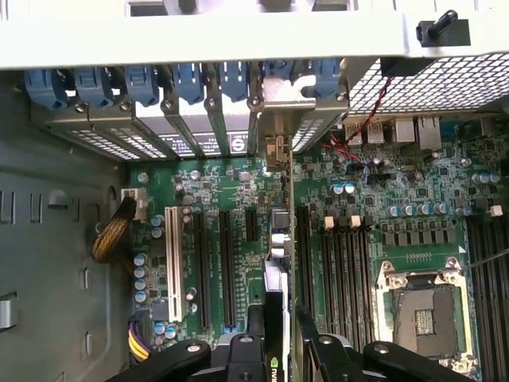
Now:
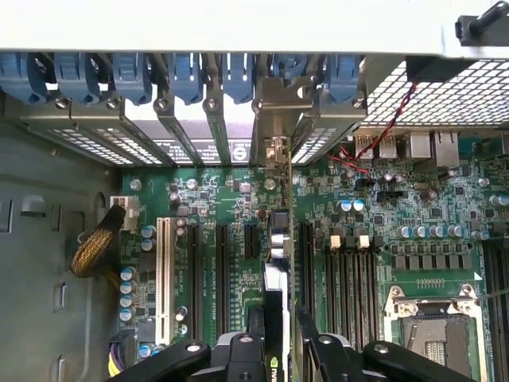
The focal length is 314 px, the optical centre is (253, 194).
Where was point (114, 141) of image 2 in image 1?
[124, 138]
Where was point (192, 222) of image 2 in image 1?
[197, 210]
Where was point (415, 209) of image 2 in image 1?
[403, 190]
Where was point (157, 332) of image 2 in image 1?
[170, 311]
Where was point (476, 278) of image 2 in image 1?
[461, 251]
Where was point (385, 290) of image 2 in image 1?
[377, 266]
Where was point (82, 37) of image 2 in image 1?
[103, 54]
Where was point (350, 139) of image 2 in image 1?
[339, 127]
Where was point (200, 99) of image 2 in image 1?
[202, 99]
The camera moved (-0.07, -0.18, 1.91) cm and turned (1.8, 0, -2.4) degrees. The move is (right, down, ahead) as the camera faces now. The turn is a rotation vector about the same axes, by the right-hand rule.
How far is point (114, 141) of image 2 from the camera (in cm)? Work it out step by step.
In image 1: (124, 138)
Lens distortion: small
Without the rotation = (124, 138) rotated by (-1.8, 0, 2.4) degrees = (127, 143)
Disparity in x = 127 − 114 = 13 px
Pixels from centre = 127 − 253 = -126 px
Depth = (focal length × move right − pixels from centre × move ahead) / disparity = (314 × (-0.07) − (-126) × 1.91) / 13 = (-21.98 − (-240.66)) / 13 = 218.68 / 13 = 16.8 cm
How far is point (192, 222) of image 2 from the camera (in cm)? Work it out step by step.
In image 1: (197, 210)
Lens distortion: small
Without the rotation = (197, 210) rotated by (-1.8, 0, 2.4) degrees = (196, 218)
Disparity in x = 196 − 192 = 4 px, too small to triangulate
Depth ≈ 23.5 cm
